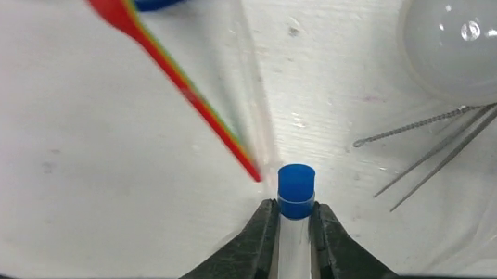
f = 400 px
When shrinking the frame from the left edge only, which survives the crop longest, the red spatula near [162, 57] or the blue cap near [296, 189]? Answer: the blue cap
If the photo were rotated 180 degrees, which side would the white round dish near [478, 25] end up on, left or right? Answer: left
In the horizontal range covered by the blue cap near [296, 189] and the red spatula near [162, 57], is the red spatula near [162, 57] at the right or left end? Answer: left
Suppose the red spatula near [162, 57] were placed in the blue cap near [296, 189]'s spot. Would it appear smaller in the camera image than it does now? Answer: no
